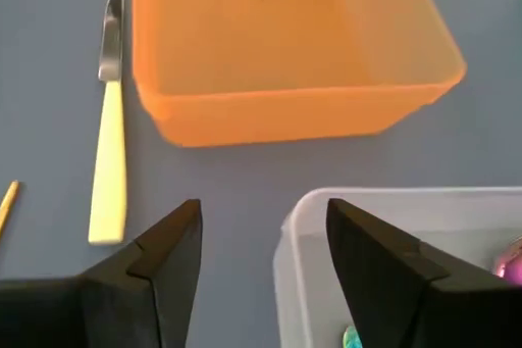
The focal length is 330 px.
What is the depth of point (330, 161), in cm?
23.4
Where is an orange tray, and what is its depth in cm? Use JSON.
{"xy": [277, 60], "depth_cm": 26.6}
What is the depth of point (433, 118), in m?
0.26
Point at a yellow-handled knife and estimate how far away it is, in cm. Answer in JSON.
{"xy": [107, 196], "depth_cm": 19.9}
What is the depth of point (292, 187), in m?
0.22
